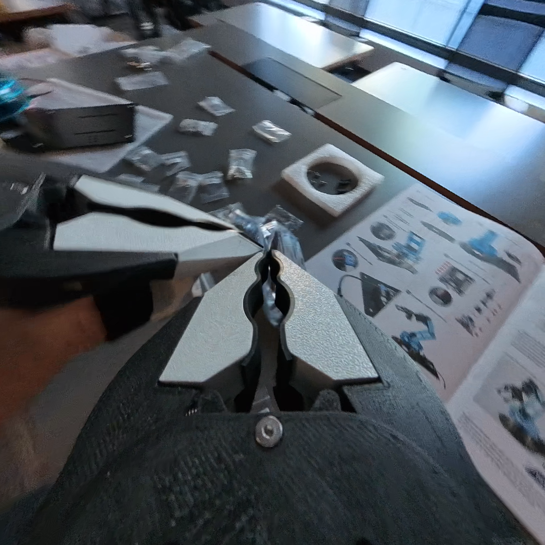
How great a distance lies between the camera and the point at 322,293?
97 mm

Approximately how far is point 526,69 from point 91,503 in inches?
147.35

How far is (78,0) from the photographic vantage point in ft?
12.342

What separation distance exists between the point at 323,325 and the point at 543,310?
1.216 feet

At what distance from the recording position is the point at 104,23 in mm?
3370

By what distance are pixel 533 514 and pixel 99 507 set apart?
332 mm

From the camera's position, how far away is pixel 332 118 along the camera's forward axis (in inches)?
18.59

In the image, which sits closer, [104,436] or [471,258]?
[104,436]

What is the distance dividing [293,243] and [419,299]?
0.657 feet

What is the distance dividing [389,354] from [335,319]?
0.81 inches

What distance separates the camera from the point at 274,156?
40.6 cm

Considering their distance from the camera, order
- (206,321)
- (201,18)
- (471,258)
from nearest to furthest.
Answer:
(206,321), (471,258), (201,18)

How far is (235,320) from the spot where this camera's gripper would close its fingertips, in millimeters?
77

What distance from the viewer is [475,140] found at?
116.0 centimetres

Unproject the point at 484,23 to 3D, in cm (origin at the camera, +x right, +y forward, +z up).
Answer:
(133.9, 144.5, 157.4)

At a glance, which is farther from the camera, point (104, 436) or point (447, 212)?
point (447, 212)

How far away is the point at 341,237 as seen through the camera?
1.069 ft

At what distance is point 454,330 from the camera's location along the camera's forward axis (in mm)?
257

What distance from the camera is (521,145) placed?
45.29 inches

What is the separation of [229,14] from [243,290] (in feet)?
9.095

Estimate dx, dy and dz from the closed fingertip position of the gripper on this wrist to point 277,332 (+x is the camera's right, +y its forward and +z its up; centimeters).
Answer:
(0.8, 10.4, -8.1)

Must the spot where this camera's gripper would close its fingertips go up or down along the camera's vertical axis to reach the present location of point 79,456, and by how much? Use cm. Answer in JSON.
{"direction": "down", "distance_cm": 5.3}

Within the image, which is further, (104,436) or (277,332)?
(277,332)

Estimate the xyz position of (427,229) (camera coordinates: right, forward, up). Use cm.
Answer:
(22.6, 33.4, 6.2)

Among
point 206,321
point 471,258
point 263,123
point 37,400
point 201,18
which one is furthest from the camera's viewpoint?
point 201,18

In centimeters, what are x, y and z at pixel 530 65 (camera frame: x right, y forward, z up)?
(238.8, 212.0, 191.7)

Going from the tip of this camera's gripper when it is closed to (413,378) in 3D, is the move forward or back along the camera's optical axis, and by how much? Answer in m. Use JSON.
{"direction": "back", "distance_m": 0.089}
